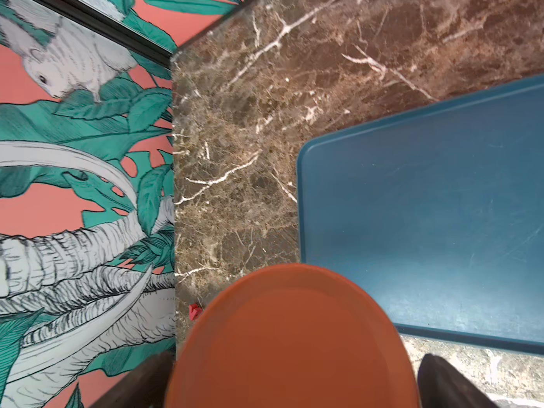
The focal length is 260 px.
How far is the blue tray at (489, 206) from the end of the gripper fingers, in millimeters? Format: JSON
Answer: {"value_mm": 305}
